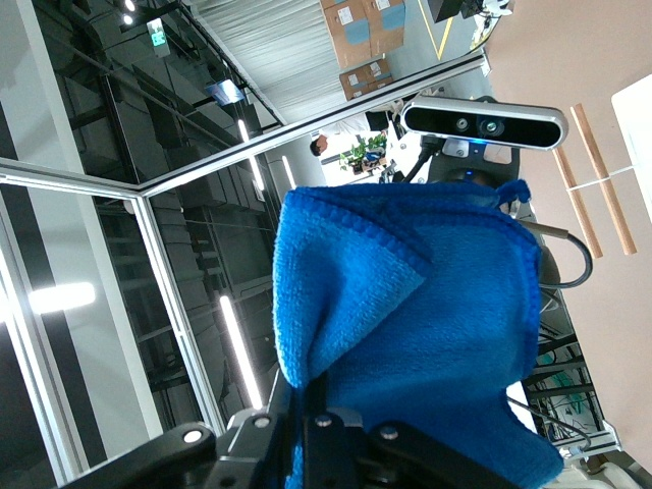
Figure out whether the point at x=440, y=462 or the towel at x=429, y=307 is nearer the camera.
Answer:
the point at x=440, y=462
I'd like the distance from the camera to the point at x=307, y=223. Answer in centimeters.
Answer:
roughly 13.5 centimeters
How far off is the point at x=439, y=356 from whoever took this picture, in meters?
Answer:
roughly 0.159 meters
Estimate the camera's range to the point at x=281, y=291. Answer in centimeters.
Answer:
roughly 13.8 centimeters
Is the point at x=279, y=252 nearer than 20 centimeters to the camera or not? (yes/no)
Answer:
yes
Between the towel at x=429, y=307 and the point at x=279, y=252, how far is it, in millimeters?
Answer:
roughly 64 millimeters
